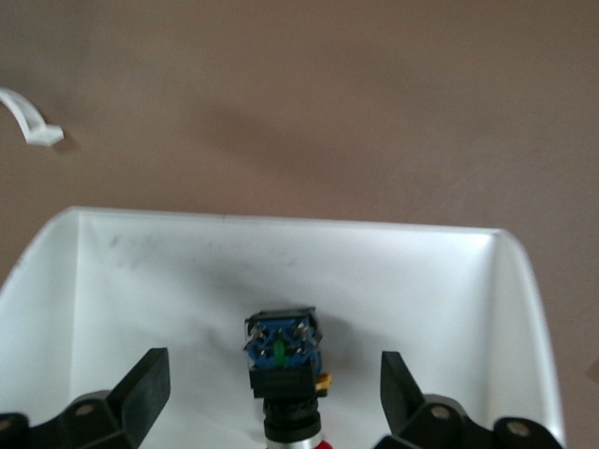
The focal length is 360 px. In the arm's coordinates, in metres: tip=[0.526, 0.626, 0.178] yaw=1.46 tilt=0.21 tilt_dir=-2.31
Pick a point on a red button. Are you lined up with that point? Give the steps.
Red button: pixel (280, 354)
Where the gripper would land: (296, 329)
Offset right in the image ~ -0.009 m
Offset up in the image ~ -0.013 m
Image right, in the arm's axes = (cos(yaw), sin(yaw)) = (cos(1.46), sin(1.46)) = (0.111, 0.994)
Image up, in the arm's axes = (-sin(yaw), cos(yaw)) = (-0.994, 0.111)
Move = offset right * image right + offset up * image up = -0.009 * (0.111, 0.994) + (-0.013) * (-0.994, 0.111) = (0.012, -0.010) m
Goal = tip + move = (0.526, 0.626) + (0.012, -0.010) = (0.538, 0.616) m
Length of the move = sqrt(0.012**2 + (-0.010)**2) = 0.016 m
Lined up (within 0.02 m)? 0.016 < 0.02, so yes
